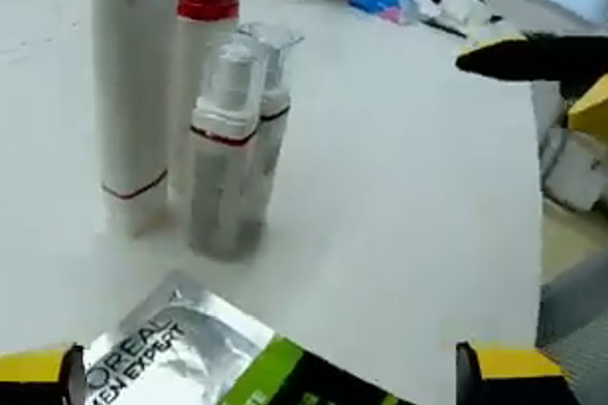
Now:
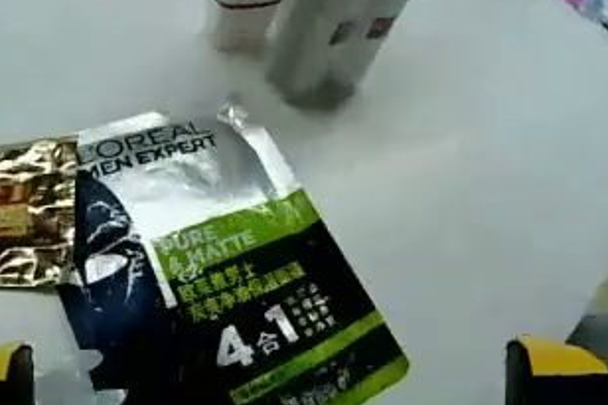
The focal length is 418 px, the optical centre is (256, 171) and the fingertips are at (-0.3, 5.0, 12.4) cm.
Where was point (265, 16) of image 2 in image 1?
[162, 188]
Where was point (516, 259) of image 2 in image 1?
[466, 285]
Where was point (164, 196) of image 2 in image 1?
[171, 398]
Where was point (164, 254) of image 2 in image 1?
out of view
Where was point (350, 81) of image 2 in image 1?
[259, 215]
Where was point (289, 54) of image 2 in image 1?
[206, 223]
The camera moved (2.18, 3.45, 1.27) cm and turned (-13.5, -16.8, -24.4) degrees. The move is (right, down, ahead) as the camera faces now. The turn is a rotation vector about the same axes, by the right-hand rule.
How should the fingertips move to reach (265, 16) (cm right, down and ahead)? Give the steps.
In image 1: (162, 188)
Lens distortion: too large to triangulate
Depth ≈ 22.7 cm
Right of the camera ≈ 0.5 cm
Down from the camera ≈ -8.8 cm
Offset = (right, down, depth) − fingertips = (0.5, -8.8, 22.7) − (-0.3, 5.0, 12.4) = (0.8, -13.8, 10.3) cm
Between the fingers? no
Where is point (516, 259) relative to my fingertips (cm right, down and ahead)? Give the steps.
In image 1: (466, 285)
Lens distortion: too large to triangulate
Depth ≈ 20.8 cm
Right of the camera ≈ 15.3 cm
Down from the camera ≈ 5.2 cm
Offset = (right, down, depth) − fingertips = (15.3, 5.2, 20.8) − (-0.3, 5.0, 12.4) = (15.6, 0.2, 8.4) cm
Between the fingers? no
